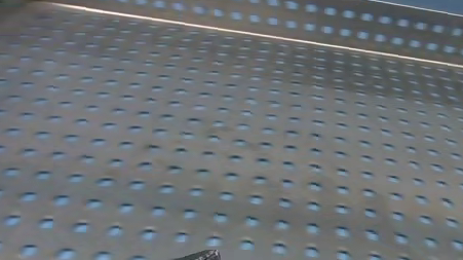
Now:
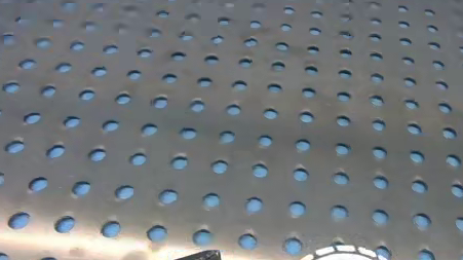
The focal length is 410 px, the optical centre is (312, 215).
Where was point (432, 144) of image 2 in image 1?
[356, 221]
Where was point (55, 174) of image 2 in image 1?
[44, 242]
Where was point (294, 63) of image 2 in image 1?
[248, 155]
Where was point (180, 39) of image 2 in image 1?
[156, 134]
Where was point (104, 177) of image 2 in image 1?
[84, 245]
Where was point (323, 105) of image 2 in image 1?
[270, 189]
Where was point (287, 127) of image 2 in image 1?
[239, 207]
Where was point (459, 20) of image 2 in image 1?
[385, 122]
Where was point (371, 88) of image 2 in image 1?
[309, 176]
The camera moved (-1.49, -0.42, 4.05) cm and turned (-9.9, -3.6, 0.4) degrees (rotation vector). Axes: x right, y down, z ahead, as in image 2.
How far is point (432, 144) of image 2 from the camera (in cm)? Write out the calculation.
Match in image 1: (356, 221)
Lens distortion: small
Without the rotation = (356, 221) rotated by (9.9, 3.6, -0.4) degrees = (383, 149)
Shift in x = 383 − 432 = -49 px
Pixels from centre = 383 − 312 = 71 px
Depth = (focal length × move right − pixels from centre × move ahead) ÷ shift = (410 × (-1.49) − 71 × 4.05) ÷ (-49) = (-610.9 − 287.55) ÷ (-49) = -898.45 ÷ (-49) = 18.3 cm
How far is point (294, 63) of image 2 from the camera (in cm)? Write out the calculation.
Match in image 1: (248, 155)
Lens distortion: small
Without the rotation = (248, 155) rotated by (9.9, 3.6, -0.4) degrees = (271, 81)
Shift in x = 271 − 294 = -23 px
Pixels from centre = 271 − 312 = -41 px
Depth = (focal length × move right − pixels from centre × move ahead) ÷ shift = (410 × (-1.49) − (-41) × 4.05) ÷ (-23) = (-610.9 − (-166.05)) ÷ (-23) = -444.85 ÷ (-23) = 19.3 cm
